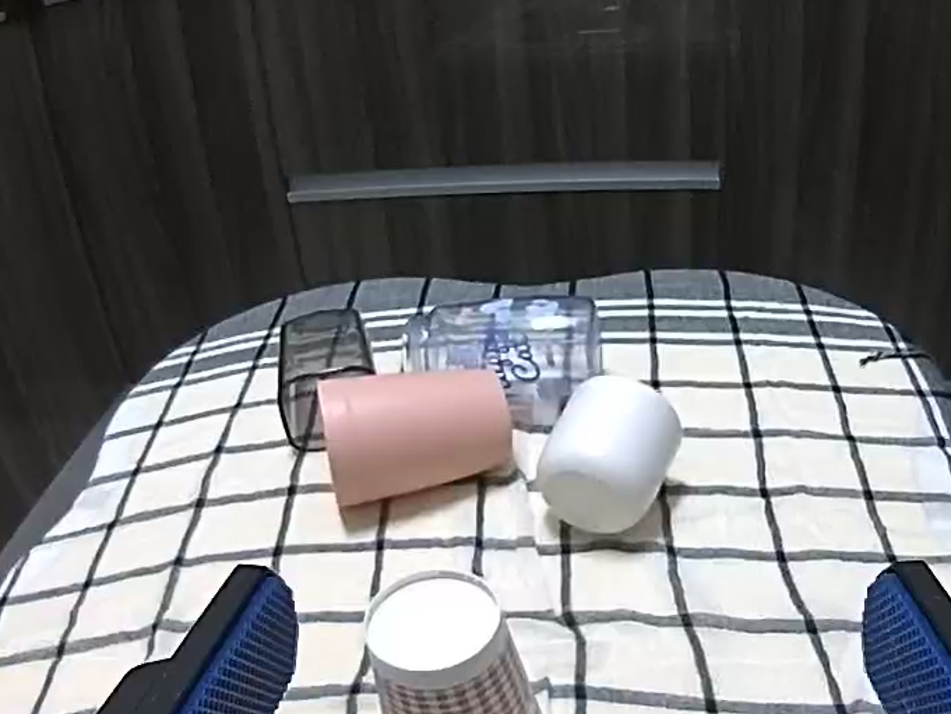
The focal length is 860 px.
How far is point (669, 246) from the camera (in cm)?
112.5
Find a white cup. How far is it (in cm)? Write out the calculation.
Location: (608, 454)
Endpoints: (572, 526), (643, 385)
Apparent size = sqrt((643 - 572)**2 + (526 - 385)**2) = 158 px
Physical size ~ 8.3 cm
Depth = focal length * physical size / apparent size = 860 * 8.3 / 158 = 45.2 cm
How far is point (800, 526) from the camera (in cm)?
45.1
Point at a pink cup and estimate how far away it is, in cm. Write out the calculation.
Location: (398, 435)
Endpoints: (325, 446), (508, 413)
Apparent size = sqrt((508 - 325)**2 + (446 - 413)**2) = 186 px
Physical size ~ 10.3 cm
Depth = focal length * physical size / apparent size = 860 * 10.3 / 186 = 47.6 cm
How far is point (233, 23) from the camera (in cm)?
99.7
